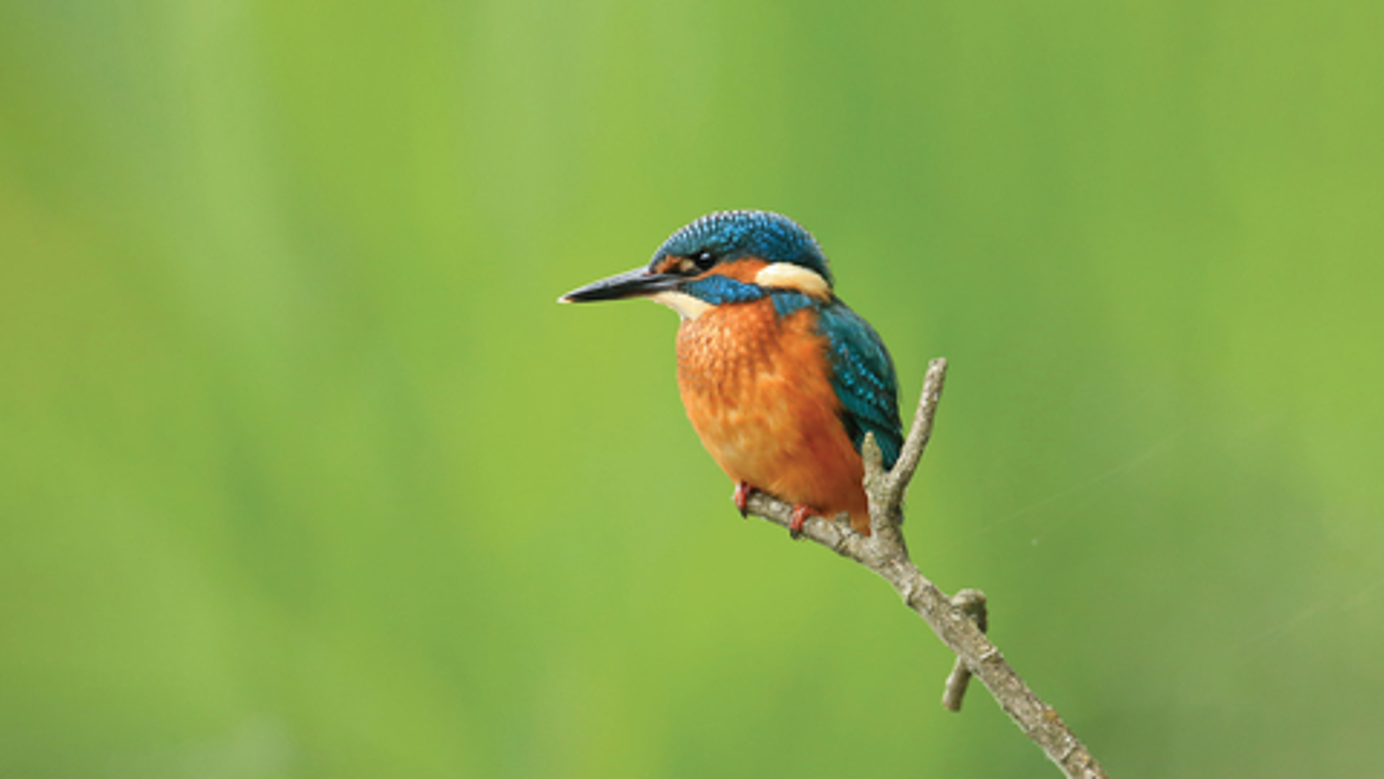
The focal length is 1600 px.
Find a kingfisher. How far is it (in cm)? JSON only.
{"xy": [771, 362], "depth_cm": 46.5}
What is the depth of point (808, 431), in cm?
46.5
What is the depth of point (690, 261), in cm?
47.1
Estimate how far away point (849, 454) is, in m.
0.468
